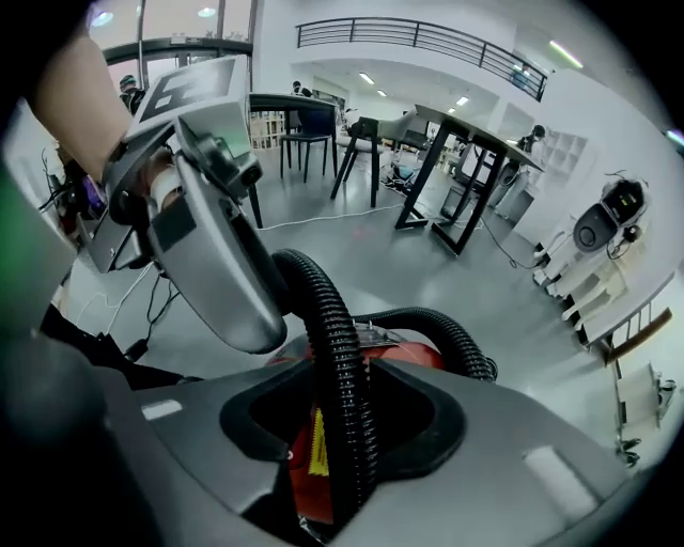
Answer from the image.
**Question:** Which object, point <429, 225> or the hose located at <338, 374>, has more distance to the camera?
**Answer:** Point <429, 225> is the farther one.

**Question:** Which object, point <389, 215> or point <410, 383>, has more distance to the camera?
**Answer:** Point <389, 215> is the farther one.

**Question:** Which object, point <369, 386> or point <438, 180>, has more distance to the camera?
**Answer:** Point <438, 180> is the farther one.

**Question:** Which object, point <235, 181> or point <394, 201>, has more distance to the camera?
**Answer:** Point <394, 201> is the farther one.

